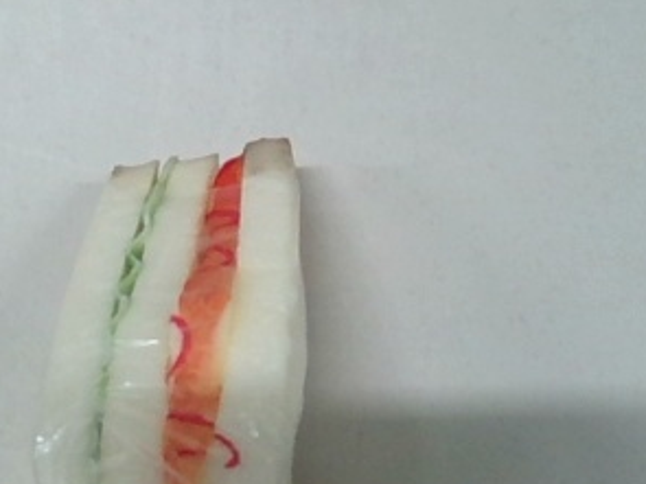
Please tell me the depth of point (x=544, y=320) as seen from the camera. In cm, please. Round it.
Approximately 23 cm.
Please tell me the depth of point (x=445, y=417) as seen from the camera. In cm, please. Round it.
Approximately 23 cm.
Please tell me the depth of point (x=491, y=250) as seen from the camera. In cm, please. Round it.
Approximately 23 cm.
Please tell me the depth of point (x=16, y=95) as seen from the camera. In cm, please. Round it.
Approximately 23 cm.
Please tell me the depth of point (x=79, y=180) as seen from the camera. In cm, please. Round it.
Approximately 23 cm.
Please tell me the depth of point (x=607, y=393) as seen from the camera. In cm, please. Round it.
Approximately 23 cm.
